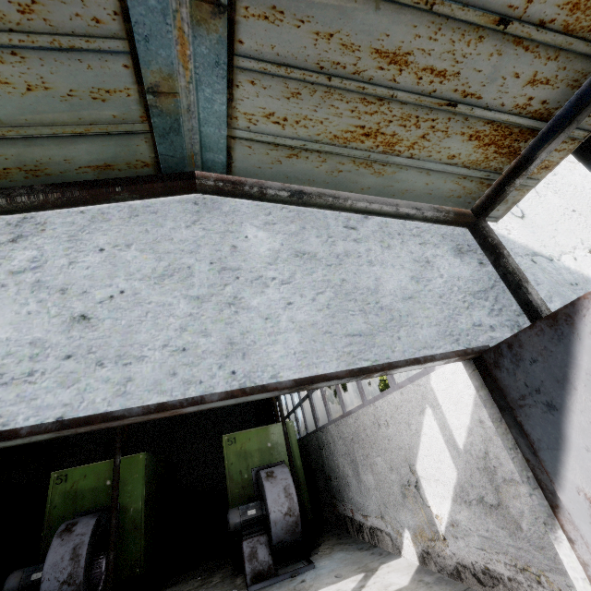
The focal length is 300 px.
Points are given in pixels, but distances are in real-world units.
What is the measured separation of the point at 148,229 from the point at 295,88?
0.83m

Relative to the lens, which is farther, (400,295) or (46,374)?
(400,295)

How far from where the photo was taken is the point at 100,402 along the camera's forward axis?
918mm

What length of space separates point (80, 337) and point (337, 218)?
4.08ft

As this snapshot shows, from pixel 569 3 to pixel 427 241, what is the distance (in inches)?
37.1

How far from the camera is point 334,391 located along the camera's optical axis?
83.1 ft

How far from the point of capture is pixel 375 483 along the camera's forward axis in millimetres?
6188

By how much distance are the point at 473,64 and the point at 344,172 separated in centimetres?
59

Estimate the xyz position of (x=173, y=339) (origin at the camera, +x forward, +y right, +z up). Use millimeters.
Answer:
(1064, -441, -158)

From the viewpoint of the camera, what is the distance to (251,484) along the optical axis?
25.2ft

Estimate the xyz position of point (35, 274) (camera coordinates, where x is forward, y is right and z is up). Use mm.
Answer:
(1088, -957, 76)

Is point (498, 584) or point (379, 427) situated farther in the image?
point (379, 427)

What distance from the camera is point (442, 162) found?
1.39 m

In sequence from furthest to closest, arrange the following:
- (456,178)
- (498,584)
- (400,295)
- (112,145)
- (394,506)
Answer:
1. (394,506)
2. (498,584)
3. (456,178)
4. (400,295)
5. (112,145)

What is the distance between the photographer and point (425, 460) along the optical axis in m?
4.59

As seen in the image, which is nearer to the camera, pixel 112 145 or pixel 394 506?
pixel 112 145

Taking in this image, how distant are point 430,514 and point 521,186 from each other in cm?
508

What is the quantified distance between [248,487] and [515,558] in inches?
238

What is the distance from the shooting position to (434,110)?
1.19 m

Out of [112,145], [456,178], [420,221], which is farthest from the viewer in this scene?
[420,221]

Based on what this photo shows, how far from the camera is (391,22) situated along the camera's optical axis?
3.11 ft

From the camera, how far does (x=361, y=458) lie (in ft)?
22.0

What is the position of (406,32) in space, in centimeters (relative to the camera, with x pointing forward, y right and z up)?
(97, 37, 87)
